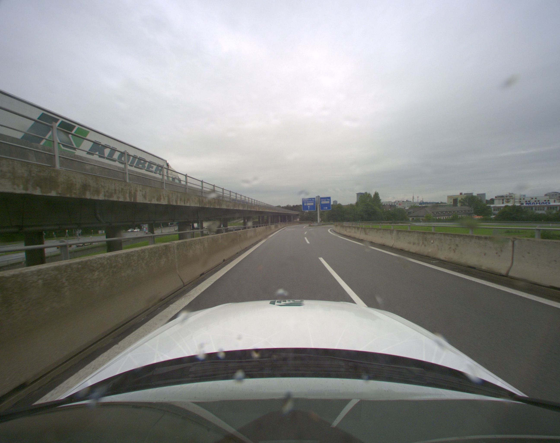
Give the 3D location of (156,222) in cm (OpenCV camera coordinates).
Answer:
(-752, 10, 1234)

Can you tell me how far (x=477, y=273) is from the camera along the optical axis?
20.1 feet

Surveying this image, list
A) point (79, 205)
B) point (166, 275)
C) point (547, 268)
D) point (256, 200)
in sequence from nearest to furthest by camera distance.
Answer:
1. point (166, 275)
2. point (547, 268)
3. point (79, 205)
4. point (256, 200)

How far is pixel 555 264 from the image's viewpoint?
456cm

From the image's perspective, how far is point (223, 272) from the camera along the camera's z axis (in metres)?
6.39

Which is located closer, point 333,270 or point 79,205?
point 333,270

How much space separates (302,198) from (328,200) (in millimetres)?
8936

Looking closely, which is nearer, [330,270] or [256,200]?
[330,270]

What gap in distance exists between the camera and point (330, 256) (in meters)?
9.13

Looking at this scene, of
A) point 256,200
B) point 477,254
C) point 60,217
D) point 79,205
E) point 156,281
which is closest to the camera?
point 156,281

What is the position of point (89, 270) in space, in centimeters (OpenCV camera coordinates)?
(-3267, 838, 3516)

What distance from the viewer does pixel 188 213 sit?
1918cm

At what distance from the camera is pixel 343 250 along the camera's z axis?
10733 mm

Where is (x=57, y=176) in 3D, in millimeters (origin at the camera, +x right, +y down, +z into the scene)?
(-5571, -1052, 5155)

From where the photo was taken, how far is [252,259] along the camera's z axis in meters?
8.50

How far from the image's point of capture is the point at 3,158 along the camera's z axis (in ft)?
14.3

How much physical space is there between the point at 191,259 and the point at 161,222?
894 centimetres

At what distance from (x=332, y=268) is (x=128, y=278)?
5.30 meters

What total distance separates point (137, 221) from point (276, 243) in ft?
27.2

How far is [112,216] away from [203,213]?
11518mm

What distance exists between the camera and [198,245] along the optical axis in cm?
609

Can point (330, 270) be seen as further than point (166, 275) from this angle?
Yes

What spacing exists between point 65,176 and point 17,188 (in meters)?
1.04
